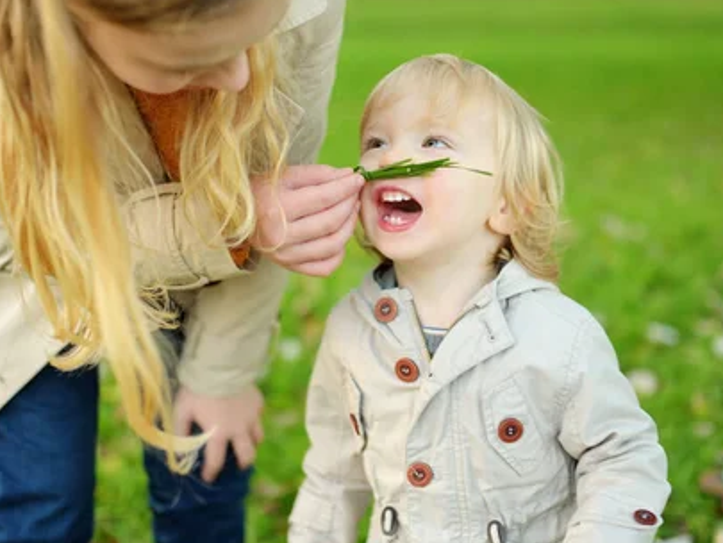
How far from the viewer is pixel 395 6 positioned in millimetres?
18887

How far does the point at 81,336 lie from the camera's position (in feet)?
5.14

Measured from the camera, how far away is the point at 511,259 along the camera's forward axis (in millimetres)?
1648

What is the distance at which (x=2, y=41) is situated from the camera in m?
1.31

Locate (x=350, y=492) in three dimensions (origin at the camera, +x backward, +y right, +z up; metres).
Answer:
(-1.80, -0.02, -0.37)

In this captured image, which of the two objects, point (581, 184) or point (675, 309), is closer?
point (675, 309)

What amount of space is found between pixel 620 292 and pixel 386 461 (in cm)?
213

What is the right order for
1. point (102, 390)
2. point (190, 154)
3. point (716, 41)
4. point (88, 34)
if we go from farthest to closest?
point (716, 41)
point (102, 390)
point (190, 154)
point (88, 34)

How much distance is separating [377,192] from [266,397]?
5.25ft

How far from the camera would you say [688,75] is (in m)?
10.2

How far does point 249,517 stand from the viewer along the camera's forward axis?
8.22 feet

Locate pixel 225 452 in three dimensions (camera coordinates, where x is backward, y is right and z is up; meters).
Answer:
(-2.01, -0.25, -0.33)

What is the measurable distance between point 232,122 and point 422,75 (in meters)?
0.30

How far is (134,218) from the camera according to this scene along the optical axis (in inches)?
63.8

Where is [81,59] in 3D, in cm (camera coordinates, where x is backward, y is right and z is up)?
(-129, -33, 25)

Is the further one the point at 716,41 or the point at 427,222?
the point at 716,41

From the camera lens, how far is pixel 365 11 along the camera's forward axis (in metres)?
18.0

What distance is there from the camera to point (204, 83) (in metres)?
1.38

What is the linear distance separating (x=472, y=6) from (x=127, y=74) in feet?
61.1

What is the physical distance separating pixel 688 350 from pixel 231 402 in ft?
5.44

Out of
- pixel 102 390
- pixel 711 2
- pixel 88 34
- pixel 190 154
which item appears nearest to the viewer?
pixel 88 34

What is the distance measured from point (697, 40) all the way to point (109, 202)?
13.4 metres

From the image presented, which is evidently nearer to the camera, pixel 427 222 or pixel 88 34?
pixel 88 34
